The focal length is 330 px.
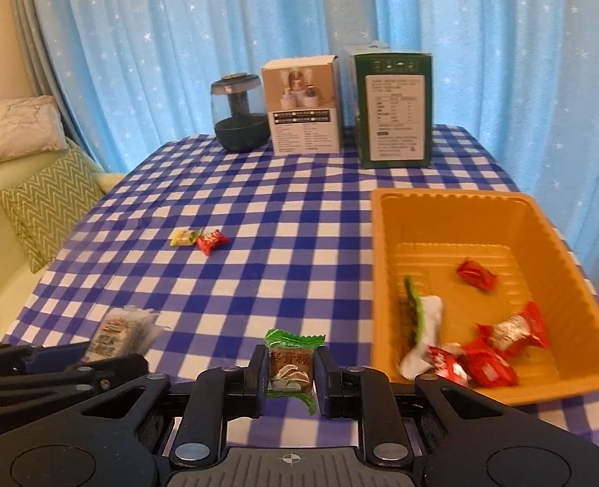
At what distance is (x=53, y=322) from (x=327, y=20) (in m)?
0.82

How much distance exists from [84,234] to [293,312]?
448 millimetres

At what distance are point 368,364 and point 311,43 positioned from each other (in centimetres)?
88.0

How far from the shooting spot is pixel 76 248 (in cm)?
50.7

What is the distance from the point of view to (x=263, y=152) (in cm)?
70.5

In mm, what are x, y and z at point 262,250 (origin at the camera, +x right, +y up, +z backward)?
(-48, -9, -440)

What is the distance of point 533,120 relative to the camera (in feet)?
2.23

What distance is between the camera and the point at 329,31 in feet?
2.28

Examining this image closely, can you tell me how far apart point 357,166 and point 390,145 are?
0.08 meters

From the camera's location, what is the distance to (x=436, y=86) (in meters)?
0.72

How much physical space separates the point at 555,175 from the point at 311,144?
0.68 meters

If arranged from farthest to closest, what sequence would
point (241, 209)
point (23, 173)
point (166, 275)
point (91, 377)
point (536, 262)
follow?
point (23, 173) > point (241, 209) > point (166, 275) > point (536, 262) > point (91, 377)

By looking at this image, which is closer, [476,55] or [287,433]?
[287,433]

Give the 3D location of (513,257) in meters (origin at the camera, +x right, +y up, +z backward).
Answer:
(0.273, -0.012, -0.370)

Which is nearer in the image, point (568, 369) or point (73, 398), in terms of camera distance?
point (73, 398)

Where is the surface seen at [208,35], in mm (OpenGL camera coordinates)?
(-271, 643, -872)

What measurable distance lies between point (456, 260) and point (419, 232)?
0.06 meters

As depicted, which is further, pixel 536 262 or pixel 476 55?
pixel 476 55

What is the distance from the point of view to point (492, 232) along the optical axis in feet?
1.26

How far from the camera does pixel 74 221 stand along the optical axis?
112.1cm

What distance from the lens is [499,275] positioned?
1.154 feet

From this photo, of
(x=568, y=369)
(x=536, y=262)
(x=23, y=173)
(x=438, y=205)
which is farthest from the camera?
(x=23, y=173)

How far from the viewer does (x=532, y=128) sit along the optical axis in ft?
2.27
